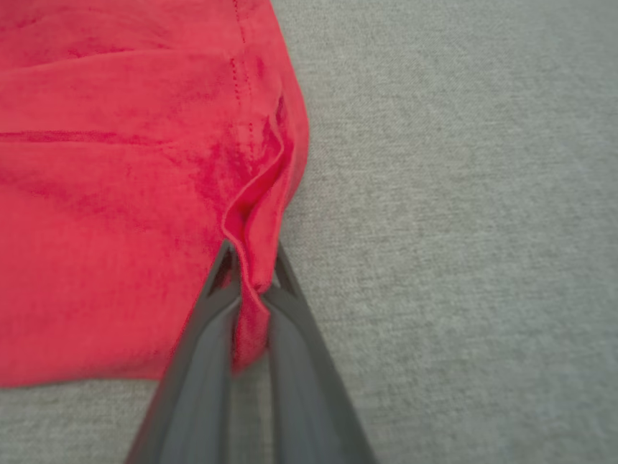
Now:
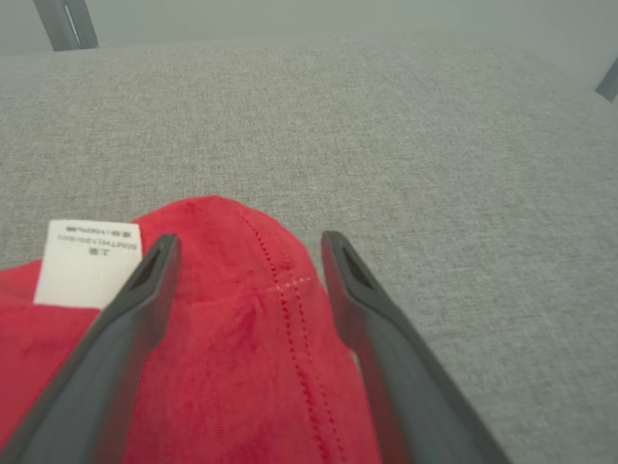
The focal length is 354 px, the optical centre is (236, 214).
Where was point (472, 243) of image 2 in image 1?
[504, 102]
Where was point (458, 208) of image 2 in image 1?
[491, 72]
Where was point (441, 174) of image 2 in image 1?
[474, 44]
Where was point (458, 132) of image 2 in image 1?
[493, 7]
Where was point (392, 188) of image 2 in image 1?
[423, 56]
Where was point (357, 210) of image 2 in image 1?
[386, 75]
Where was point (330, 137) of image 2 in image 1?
[358, 13]
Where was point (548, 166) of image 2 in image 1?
[587, 38]
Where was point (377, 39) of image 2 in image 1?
out of view
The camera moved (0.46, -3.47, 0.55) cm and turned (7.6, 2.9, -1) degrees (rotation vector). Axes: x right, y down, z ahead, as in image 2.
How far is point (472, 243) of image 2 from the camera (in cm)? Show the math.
Match in image 1: (504, 102)
Lens distortion: too large to triangulate
Depth by eye ~ 13.7 cm
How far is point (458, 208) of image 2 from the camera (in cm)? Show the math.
Match in image 1: (491, 72)
Lens distortion: too large to triangulate
Depth by eye ~ 15.0 cm
